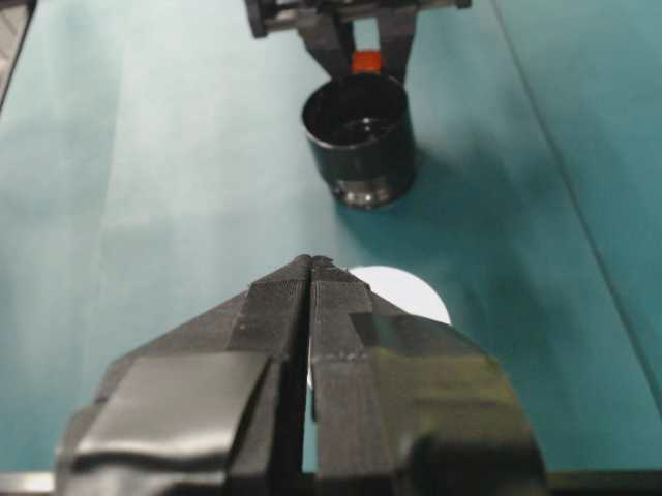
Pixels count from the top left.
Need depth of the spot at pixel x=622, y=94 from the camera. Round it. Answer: 48 cm
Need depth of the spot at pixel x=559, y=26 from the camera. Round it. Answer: 54 cm
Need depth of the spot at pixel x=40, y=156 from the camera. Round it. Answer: 55 cm
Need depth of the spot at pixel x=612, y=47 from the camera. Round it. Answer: 51 cm
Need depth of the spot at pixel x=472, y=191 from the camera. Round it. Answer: 45 cm
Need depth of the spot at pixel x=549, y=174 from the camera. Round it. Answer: 45 cm
